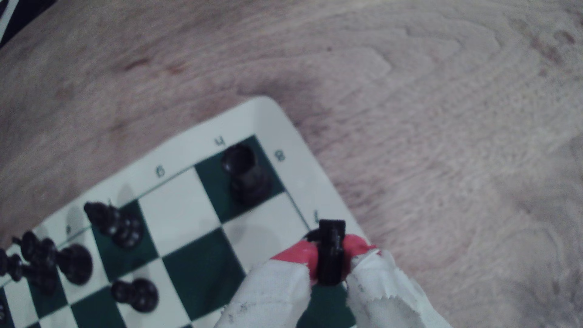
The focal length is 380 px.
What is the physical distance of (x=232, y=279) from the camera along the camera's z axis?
172mm

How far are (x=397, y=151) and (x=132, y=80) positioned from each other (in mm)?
177

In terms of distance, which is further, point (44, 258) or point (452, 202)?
point (452, 202)

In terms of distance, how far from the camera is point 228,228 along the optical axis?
18.2cm

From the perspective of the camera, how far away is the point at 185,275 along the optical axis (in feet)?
0.568

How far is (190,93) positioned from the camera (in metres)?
0.216

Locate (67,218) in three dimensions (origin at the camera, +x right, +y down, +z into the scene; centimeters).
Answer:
(-14.8, 2.9, 18.5)

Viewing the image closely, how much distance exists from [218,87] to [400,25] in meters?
0.128

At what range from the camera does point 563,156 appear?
0.191 meters

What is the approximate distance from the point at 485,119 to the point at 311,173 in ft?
0.365

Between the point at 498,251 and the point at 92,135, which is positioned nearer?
the point at 498,251

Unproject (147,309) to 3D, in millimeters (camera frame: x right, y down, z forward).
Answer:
(-80, 70, 161)

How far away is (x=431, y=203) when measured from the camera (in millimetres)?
184

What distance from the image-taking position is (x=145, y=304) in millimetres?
159

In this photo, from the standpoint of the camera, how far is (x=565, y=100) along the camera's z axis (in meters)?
0.207

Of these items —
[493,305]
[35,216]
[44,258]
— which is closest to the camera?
[44,258]

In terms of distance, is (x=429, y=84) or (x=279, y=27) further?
(x=279, y=27)

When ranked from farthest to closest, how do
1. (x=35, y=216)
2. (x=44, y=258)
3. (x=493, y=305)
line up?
(x=35, y=216)
(x=493, y=305)
(x=44, y=258)

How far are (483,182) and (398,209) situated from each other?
54 millimetres

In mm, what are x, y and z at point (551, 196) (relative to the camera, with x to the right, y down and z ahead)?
(150, 15, 181)

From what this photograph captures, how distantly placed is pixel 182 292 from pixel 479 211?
16.0cm

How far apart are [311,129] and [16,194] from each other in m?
0.223

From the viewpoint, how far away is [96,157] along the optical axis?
0.202 m
